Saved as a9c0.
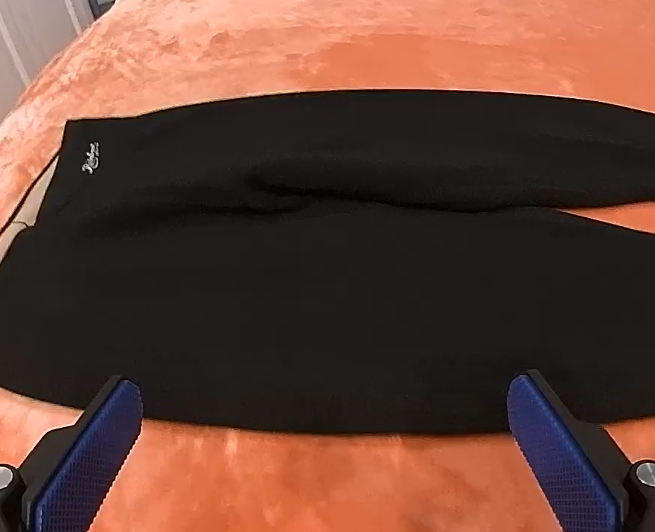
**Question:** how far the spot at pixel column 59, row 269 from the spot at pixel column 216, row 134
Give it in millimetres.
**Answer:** 199

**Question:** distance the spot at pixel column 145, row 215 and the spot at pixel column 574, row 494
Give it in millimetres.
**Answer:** 369

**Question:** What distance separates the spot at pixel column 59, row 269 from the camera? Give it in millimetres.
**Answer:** 346

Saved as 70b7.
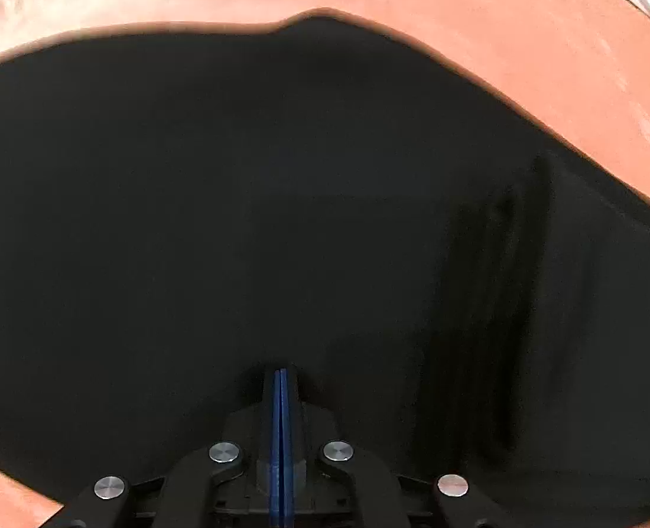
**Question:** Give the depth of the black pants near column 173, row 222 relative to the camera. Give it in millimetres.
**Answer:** 132

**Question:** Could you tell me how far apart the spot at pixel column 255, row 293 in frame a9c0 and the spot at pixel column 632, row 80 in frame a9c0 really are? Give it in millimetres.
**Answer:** 569

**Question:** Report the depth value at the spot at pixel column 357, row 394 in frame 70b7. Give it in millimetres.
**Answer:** 122

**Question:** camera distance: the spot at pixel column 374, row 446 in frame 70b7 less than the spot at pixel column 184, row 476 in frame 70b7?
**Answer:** No.

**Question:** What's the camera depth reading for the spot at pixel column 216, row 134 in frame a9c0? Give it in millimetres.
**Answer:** 434

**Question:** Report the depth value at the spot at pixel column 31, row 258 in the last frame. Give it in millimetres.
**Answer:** 118

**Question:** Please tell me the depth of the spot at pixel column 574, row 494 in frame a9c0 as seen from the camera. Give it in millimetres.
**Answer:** 74

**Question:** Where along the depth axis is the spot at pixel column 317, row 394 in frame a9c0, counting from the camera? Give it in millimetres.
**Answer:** 273

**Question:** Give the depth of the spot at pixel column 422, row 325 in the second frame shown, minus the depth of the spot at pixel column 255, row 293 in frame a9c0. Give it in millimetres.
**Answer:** -188

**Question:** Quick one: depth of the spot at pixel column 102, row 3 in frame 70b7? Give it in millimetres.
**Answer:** 182

